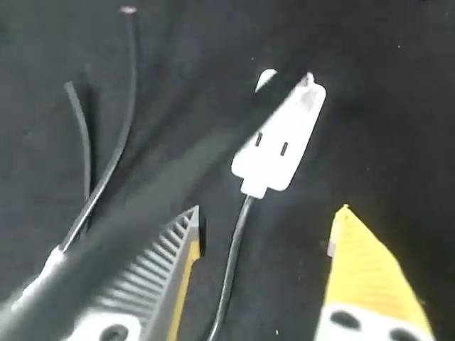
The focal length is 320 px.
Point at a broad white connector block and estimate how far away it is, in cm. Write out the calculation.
Location: (267, 161)
Edge pixels: (242, 192), (324, 99)
Span in pixels = √((324 − 242)² + (192 − 99)²) = 124 px
Actual span ≈ 6.2 cm
Depth = focal length × actual span / span in pixels = 320 × 6.2 / 124 = 16.0 cm
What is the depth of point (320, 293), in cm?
16.7
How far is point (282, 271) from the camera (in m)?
0.169
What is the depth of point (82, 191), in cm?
17.7
